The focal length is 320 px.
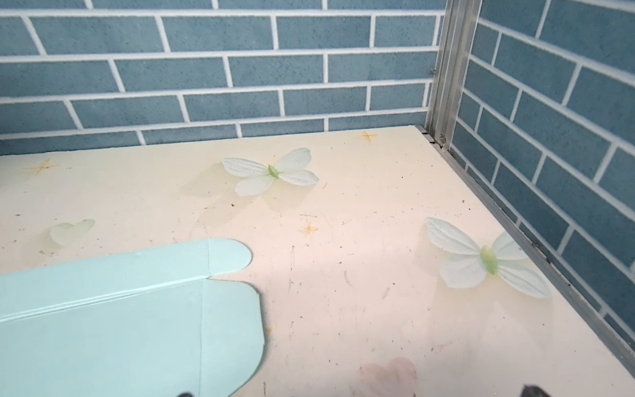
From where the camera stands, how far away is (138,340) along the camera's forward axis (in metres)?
0.226

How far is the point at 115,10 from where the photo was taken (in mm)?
397

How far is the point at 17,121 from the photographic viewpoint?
44.4 cm

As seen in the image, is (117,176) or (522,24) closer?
(522,24)

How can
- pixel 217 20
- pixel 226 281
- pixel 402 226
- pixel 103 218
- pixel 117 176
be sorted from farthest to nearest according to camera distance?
pixel 217 20 > pixel 117 176 > pixel 103 218 > pixel 402 226 > pixel 226 281

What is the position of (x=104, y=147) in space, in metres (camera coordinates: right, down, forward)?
(-0.277, -0.061, 0.472)

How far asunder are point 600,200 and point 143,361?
37.3 centimetres

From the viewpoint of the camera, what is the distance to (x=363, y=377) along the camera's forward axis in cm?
19.6

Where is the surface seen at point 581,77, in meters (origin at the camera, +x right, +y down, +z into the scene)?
(0.235, -0.101, 0.273)

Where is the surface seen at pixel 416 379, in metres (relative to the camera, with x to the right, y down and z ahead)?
(0.062, 0.106, 0.192)

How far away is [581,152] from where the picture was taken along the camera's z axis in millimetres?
277

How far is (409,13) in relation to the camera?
1.432 feet

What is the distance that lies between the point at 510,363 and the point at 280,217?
0.221 metres

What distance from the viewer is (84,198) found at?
14.02 inches

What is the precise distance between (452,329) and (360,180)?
19.0cm

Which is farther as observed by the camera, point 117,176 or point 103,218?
point 117,176

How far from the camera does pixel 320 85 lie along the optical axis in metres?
0.470

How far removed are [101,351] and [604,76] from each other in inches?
16.54

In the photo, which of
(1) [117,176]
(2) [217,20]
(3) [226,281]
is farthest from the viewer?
(2) [217,20]

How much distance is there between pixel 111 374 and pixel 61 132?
362 mm

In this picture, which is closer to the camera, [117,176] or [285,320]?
[285,320]

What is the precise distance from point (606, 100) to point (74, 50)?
54.0 centimetres

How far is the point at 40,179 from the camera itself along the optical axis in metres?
0.386
